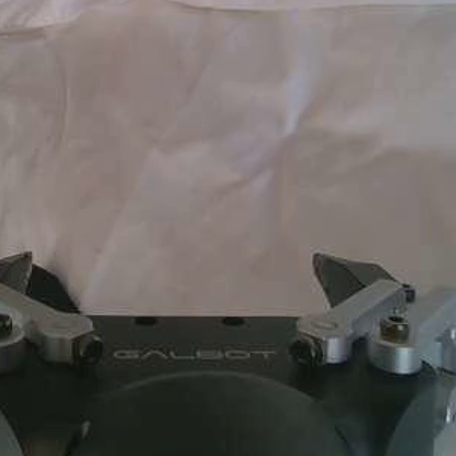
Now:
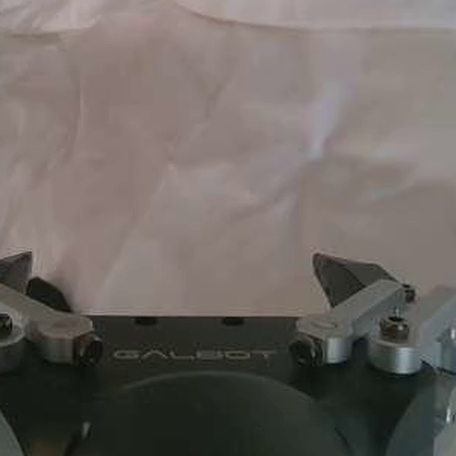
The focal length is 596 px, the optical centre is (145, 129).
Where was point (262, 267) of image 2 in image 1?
[243, 239]
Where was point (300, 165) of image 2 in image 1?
[275, 142]
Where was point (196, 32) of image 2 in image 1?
[174, 20]
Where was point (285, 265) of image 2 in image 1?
[263, 236]
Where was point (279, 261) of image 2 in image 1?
[258, 233]
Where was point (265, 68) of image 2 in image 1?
[240, 51]
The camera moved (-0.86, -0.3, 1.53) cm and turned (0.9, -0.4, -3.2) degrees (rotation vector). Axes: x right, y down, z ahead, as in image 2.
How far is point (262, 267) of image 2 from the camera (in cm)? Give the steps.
Match in image 1: (243, 239)
Lens distortion: small
With the camera's turn undone = (243, 239) rotated by (-0.9, 0.4, 3.2) degrees = (241, 254)
Disparity in x = 241 - 262 = -21 px
Pixels from centre = 241 - 145 = 96 px
Depth = (focal length × move right - pixels from centre × move ahead) / disparity = (596 × (-0.86) - 96 × 1.53) / (-21) = (-512.56 - 146.88) / (-21) = -659.44 / (-21) = 31.4 cm
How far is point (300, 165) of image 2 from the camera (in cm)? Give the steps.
Match in image 1: (275, 142)
Lens distortion: small
With the camera's turn undone = (275, 142) rotated by (-0.9, 0.4, 3.2) degrees = (278, 159)
Disparity in x = 278 - 300 = -22 px
Pixels from centre = 278 - 145 = 133 px
Depth = (focal length × move right - pixels from centre × move ahead) / disparity = (596 × (-0.86) - 133 × 1.53) / (-22) = (-512.56 - 203.49) / (-22) = -716.05 / (-22) = 32.5 cm
